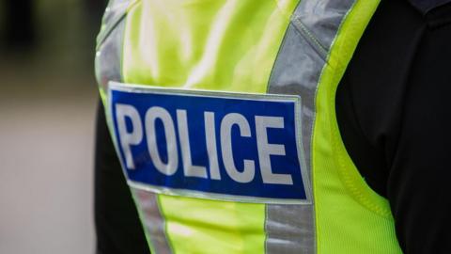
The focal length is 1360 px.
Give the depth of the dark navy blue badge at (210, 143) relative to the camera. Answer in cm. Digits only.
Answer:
159.9
